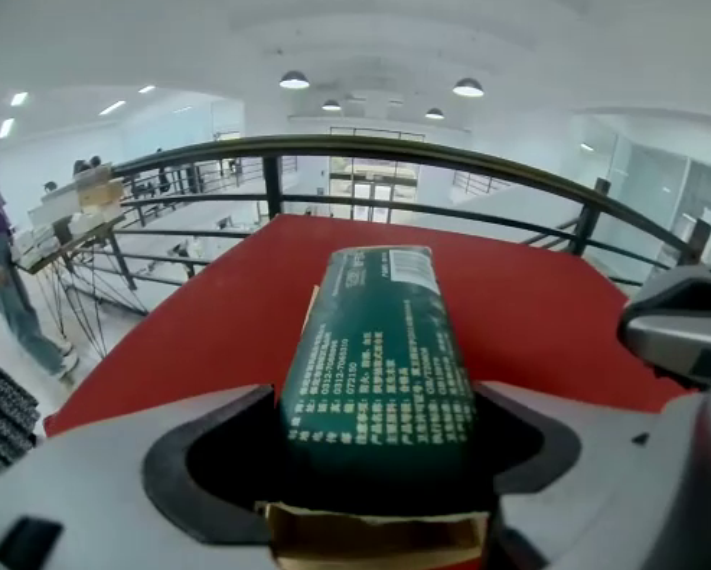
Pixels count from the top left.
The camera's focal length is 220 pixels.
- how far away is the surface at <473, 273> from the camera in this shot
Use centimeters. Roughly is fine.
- Approximately 46 cm.
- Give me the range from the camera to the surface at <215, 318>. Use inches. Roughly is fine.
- Approximately 12 in.
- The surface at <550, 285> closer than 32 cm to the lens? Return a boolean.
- False
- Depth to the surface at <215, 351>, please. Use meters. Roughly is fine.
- Approximately 0.26 m.
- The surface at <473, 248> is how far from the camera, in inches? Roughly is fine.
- Approximately 23 in.
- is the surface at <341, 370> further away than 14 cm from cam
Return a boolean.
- False
